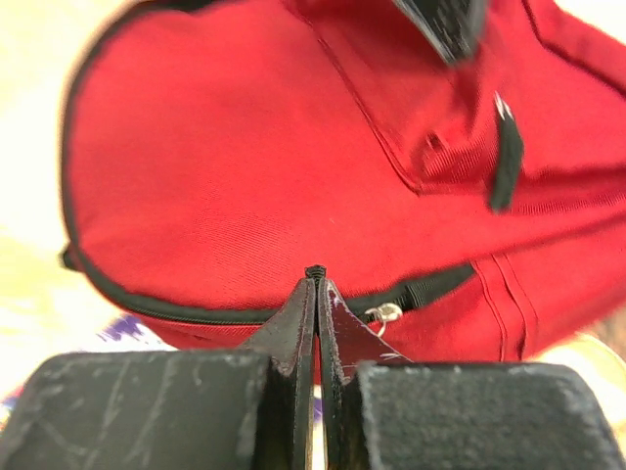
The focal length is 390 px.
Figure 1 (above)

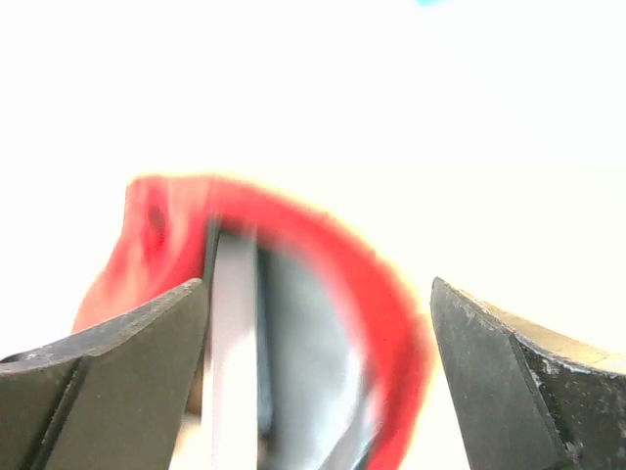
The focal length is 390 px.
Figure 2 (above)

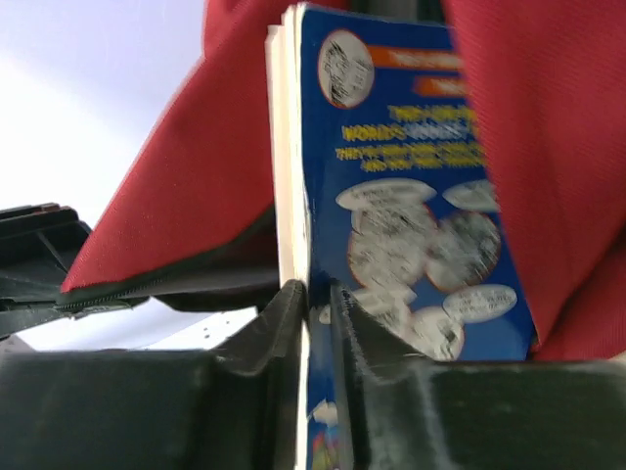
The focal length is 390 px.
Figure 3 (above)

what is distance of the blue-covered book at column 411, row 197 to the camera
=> Approximately 16.4 centimetres.
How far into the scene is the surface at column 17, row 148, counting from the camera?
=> It's 55.1 centimetres away.
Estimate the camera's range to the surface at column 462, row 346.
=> Roughly 18.6 centimetres.
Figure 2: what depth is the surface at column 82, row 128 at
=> It's 67.6 centimetres away.
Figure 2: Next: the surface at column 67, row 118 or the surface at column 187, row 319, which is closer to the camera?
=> The surface at column 187, row 319 sits closer.
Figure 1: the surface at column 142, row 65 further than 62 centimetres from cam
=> No
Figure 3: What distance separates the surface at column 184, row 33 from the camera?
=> 55.0 centimetres from the camera.
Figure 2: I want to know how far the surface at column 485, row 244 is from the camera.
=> Depth: 28.8 centimetres.
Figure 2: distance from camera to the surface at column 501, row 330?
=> The camera is 9.2 centimetres from the surface at column 501, row 330.
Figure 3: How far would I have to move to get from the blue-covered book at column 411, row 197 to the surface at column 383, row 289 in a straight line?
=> It's about 4.1 centimetres.
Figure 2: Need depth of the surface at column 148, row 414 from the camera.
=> Roughly 9.9 centimetres from the viewpoint.
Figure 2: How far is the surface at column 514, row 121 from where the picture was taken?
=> I'd estimate 28.2 centimetres.
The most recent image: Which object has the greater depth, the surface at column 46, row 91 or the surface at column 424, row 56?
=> It would be the surface at column 46, row 91.
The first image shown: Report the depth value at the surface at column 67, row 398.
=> Looks like 3.1 centimetres.
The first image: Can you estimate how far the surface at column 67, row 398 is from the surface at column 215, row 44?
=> 28.6 centimetres or so.
